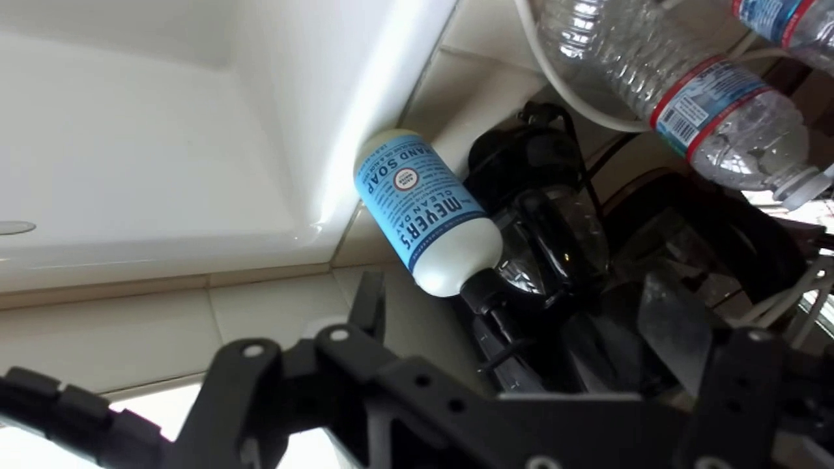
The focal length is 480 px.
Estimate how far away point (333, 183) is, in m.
0.376
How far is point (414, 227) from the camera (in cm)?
31.2
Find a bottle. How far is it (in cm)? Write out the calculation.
Position in the image: (423, 208)
Endpoints: (386, 238), (460, 181)
Size in the image = sqrt((460 - 386)**2 + (238 - 181)**2) = 93 px
Actual size ~ 6.4 cm
Distance from the camera = focal length * actual size / size in the image = 480 * 6.4 / 93 = 33.0 cm
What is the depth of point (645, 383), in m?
0.339
